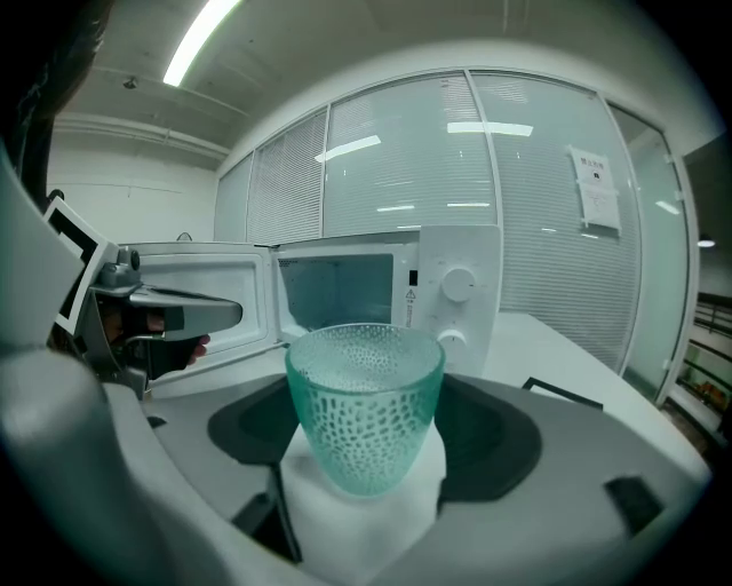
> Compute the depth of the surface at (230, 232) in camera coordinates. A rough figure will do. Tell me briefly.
Maybe 1.77 meters.
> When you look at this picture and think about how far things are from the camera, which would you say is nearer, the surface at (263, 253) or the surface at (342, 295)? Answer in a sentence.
The surface at (263, 253) is the nearer one.
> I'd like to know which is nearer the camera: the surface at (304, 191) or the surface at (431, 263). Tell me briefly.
Going with the surface at (431, 263).
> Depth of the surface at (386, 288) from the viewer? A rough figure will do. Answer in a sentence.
The camera is 0.55 meters from the surface at (386, 288).
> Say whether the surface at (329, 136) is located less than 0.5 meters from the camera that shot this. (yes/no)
no
